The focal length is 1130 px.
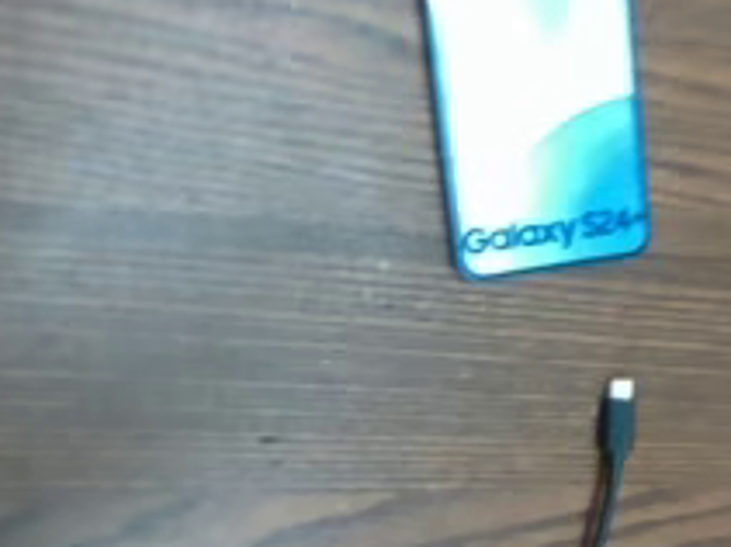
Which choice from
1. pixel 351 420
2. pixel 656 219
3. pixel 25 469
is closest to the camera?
pixel 25 469

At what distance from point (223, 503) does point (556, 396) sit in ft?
0.41

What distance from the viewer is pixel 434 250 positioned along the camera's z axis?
390 mm

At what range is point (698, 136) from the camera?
1.369 feet

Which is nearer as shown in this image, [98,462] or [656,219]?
[98,462]

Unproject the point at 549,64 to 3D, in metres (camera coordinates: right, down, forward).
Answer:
(0.064, -0.071, 0.389)

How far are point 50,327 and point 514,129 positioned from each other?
0.16 metres

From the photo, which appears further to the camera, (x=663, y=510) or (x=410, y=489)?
(x=663, y=510)

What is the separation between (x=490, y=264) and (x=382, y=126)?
0.06m

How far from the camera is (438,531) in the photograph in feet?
1.30

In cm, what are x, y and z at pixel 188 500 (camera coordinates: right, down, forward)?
(-5.6, 7.4, 37.0)

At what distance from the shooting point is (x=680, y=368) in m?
0.42

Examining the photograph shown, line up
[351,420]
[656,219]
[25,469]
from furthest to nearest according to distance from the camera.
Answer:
[656,219] > [351,420] > [25,469]

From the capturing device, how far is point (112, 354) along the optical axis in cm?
36.1

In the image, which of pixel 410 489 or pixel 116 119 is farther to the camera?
pixel 410 489

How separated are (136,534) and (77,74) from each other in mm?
143

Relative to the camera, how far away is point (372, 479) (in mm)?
388

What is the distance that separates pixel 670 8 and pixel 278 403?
7.87 inches

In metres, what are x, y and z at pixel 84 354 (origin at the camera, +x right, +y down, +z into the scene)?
(-0.085, 0.026, 0.359)

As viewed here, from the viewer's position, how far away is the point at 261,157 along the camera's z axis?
14.60 inches

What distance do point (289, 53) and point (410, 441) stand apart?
0.14 meters

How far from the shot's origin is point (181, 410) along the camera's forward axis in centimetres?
36.8

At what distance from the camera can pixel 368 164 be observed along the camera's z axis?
1.251 feet
